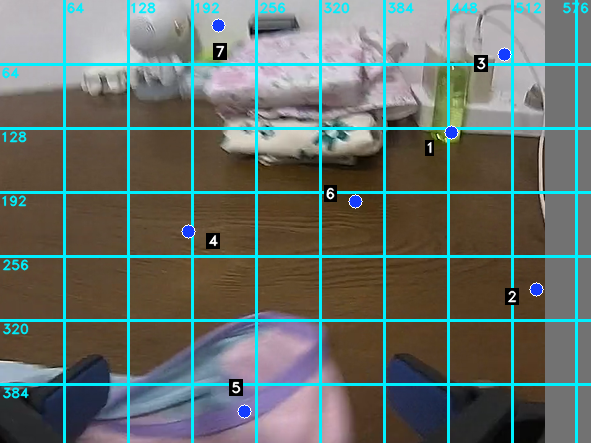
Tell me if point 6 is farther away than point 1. No.
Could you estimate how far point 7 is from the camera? 596 mm.
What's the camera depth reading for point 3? 510 mm.
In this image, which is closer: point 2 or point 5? Point 5.
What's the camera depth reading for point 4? 349 mm.
